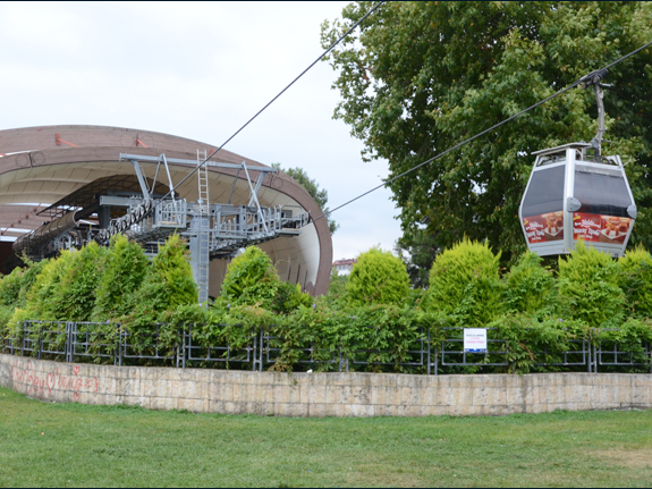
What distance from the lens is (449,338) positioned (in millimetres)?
11785

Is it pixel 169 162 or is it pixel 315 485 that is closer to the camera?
pixel 315 485

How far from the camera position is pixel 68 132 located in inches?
1432

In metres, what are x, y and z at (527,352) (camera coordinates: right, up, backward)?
(3.34, -1.78, -11.87)

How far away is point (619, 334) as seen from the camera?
12495mm

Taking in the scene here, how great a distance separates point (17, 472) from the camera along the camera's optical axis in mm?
7022

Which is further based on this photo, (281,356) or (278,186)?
(278,186)

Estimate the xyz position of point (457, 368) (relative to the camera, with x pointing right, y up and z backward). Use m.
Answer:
(2.18, -2.05, -11.90)

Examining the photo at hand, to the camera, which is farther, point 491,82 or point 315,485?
point 491,82

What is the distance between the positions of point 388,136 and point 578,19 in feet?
24.8

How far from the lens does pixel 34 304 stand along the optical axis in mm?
16508

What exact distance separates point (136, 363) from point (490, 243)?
16.3 meters

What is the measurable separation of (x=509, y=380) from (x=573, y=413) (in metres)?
1.15

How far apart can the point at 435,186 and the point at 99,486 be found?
2104cm

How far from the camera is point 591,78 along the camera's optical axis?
1658 cm

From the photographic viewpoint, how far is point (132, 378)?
467 inches

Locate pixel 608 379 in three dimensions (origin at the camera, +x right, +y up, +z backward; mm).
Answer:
(4785, -2288, -12192)

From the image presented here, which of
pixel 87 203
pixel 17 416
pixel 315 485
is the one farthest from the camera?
pixel 87 203

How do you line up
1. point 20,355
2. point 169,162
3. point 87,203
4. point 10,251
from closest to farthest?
point 20,355
point 169,162
point 87,203
point 10,251

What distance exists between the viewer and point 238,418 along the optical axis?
10757 millimetres

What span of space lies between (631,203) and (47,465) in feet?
50.1

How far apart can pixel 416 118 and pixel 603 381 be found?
16694 mm

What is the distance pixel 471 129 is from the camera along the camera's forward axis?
22.6m
